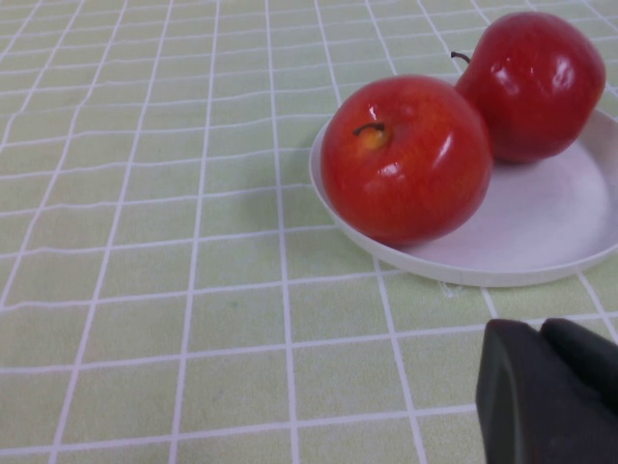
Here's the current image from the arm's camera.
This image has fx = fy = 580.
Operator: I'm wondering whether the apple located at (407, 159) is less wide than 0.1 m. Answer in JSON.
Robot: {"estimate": true}
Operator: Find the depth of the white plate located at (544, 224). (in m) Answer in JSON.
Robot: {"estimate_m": 0.316}
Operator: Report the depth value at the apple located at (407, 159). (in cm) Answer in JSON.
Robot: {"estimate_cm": 26.3}
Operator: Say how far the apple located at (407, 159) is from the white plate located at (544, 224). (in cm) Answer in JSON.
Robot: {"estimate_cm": 10.2}
